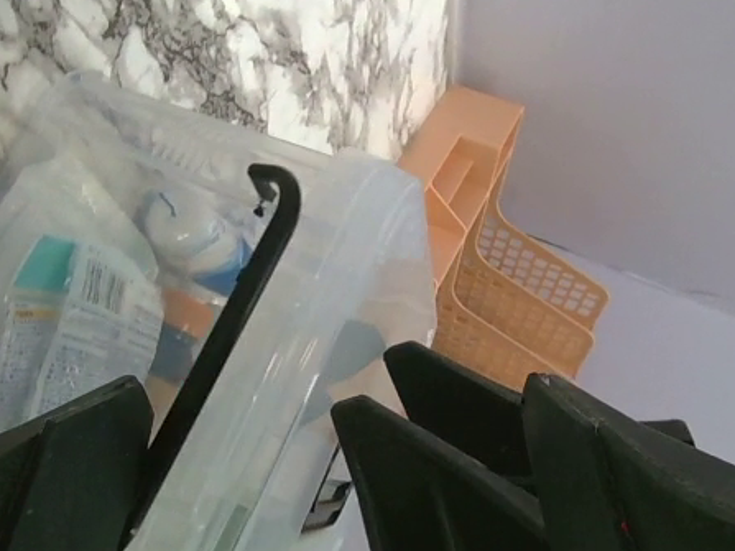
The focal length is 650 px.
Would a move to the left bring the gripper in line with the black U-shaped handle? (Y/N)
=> Y
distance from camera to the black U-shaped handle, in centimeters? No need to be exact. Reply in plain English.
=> The black U-shaped handle sits 19 cm from the camera.
